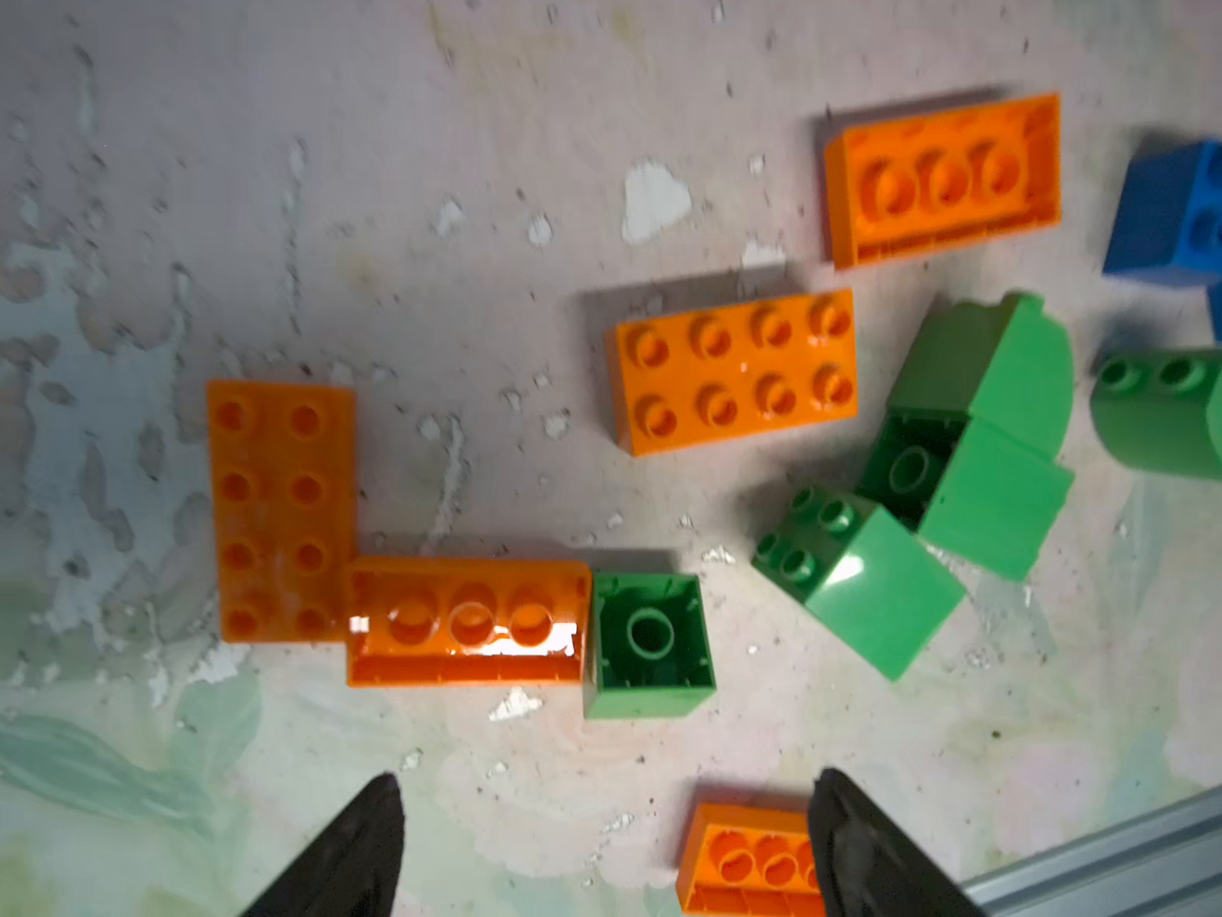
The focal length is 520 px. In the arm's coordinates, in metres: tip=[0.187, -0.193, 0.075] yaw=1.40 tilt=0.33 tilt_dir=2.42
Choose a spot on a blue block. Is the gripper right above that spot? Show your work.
Blue block: pixel (1198, 231)
Where the gripper would land: (566, 657)
Offset right in the image ≈ 0.184 m
Offset up in the image ≈ 0.109 m
Image right, in the arm's axes = (cos(yaw), sin(yaw)) = (cos(1.40), sin(1.40)) = (0.170, 0.985)
Image up, in the arm's axes = (-sin(yaw), cos(yaw)) = (-0.985, 0.170)
Move = offset right · image right + offset up · image up = 0.184 · (0.170, 0.985) + 0.109 · (-0.985, 0.170) = (-0.076, 0.200) m
Target = tip + move = (0.187, -0.193) + (-0.076, 0.200) = (0.111, 0.007) m
Distance to move = √((-0.076)² + 0.200²) = 0.214 m
Lined up (within 0.02 m)? 0.214 ≥ 0.02, so no
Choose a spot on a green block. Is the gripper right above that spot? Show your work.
Green block: pixel (845, 560)
Where the gripper would land: (566, 657)
Offset right in the image ≈ 0.073 m
Offset up in the image ≈ 0.025 m
Image right, in the arm's axes = (cos(yaw), sin(yaw)) = (cos(1.40), sin(1.40)) = (0.170, 0.985)
Image up, in the arm's axes = (-sin(yaw), cos(yaw)) = (-0.985, 0.170)
Move = offset right · image right + offset up · image up = 0.073 · (0.170, 0.985) + 0.025 · (-0.985, 0.170) = (-0.012, 0.076) m
Target = tip + move = (0.187, -0.193) + (-0.012, 0.076) = (0.175, -0.117) m
Distance to move = √((-0.012)² + 0.076²) = 0.077 m
Lined up (within 0.02 m)? 0.077 ≥ 0.02, so no
